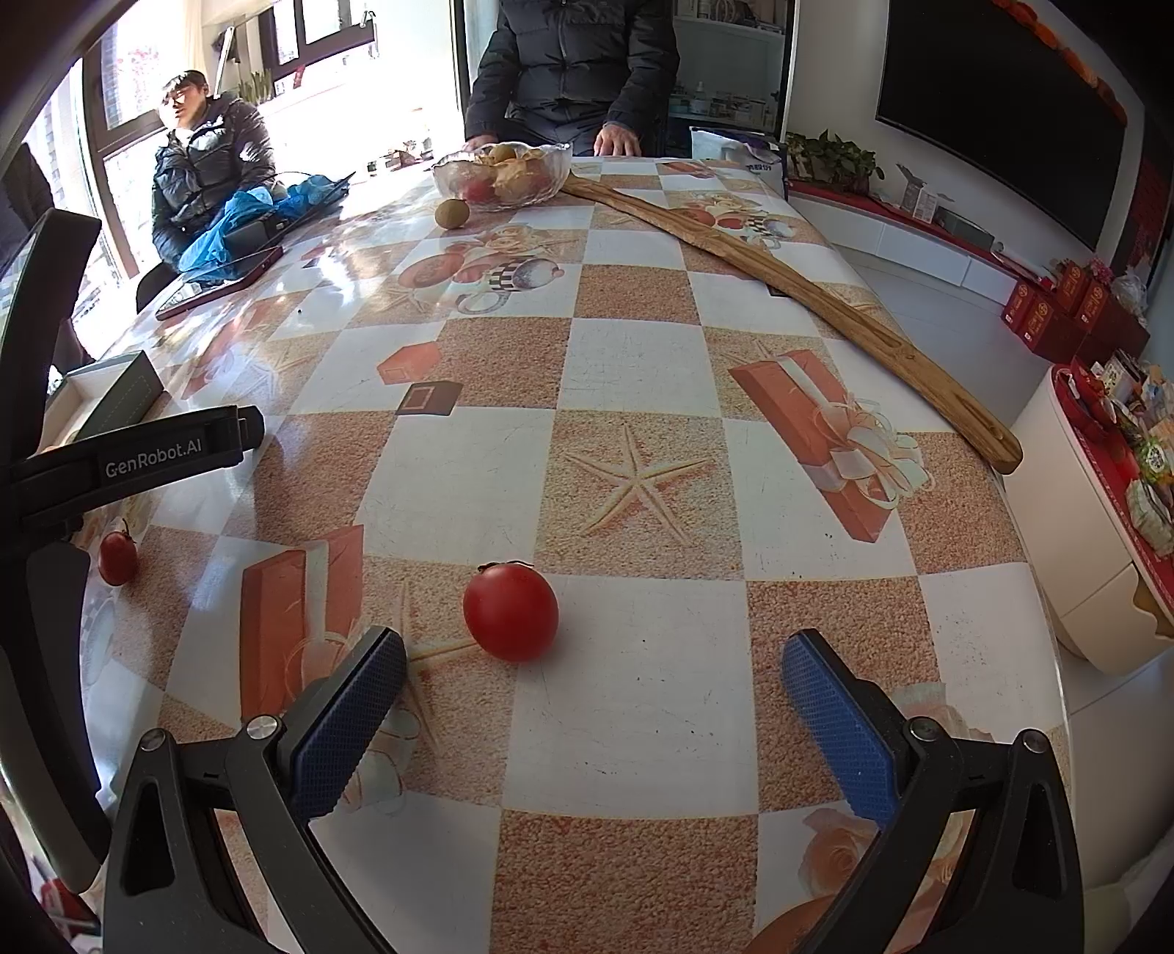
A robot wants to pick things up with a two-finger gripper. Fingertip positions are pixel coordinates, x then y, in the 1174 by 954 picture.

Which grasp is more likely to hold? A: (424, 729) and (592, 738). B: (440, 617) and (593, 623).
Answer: B

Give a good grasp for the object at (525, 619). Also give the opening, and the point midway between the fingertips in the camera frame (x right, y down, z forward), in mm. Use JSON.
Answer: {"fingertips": [[438, 658], [593, 589]], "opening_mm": 44, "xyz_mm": [-19, 31, 112]}

